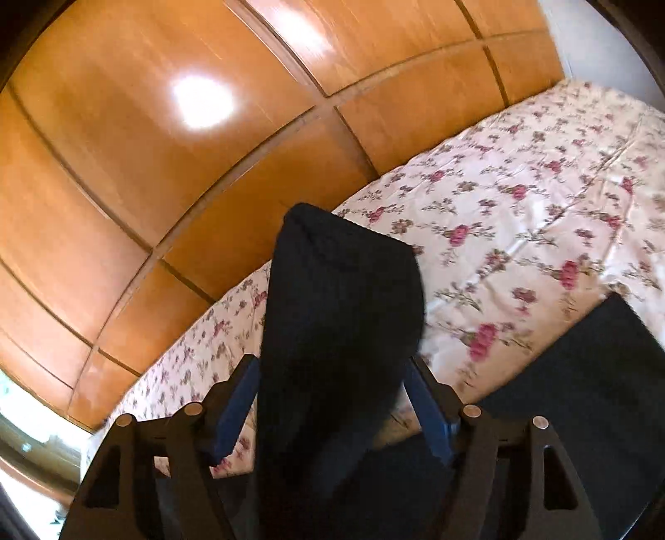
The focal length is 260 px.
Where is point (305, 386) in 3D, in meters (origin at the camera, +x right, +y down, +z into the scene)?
(-0.019, 0.074, 0.184)

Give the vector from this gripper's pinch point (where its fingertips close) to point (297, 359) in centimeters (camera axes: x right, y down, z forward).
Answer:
(-2.7, 1.9, 6.3)

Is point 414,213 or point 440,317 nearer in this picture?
point 440,317

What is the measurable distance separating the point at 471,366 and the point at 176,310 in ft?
1.76

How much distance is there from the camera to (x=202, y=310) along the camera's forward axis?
497mm

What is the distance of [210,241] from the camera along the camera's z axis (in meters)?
0.42

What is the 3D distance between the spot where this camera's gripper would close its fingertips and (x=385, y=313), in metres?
0.10

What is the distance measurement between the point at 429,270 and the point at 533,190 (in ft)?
0.56

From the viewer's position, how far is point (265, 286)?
1.248 ft

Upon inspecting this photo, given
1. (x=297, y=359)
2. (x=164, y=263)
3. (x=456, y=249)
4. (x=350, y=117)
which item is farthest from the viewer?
(x=164, y=263)

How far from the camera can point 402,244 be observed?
0.25m

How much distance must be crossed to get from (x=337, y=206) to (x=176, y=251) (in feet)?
1.02

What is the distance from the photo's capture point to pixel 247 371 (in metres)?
0.10

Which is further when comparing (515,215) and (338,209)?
(338,209)

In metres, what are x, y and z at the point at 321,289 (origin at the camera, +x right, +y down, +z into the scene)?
(-0.008, 0.001, 0.221)

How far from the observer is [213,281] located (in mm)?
465

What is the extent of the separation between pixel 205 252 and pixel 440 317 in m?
0.40

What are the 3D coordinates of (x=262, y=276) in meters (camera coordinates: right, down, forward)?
(-0.109, -0.019, 0.404)

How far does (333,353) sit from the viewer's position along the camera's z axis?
0.645ft

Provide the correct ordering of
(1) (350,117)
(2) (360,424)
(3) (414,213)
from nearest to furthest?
(2) (360,424)
(3) (414,213)
(1) (350,117)

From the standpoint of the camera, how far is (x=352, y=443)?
0.533 ft

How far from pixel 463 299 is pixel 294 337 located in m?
0.14

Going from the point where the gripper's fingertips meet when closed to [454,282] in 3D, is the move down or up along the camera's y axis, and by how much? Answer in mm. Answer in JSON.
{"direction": "up", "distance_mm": 42}

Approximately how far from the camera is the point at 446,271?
0.23 metres

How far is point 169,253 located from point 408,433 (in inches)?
18.32

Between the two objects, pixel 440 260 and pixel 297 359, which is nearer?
pixel 297 359

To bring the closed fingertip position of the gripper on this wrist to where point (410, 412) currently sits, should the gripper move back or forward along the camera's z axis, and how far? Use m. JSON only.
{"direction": "forward", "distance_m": 0.036}
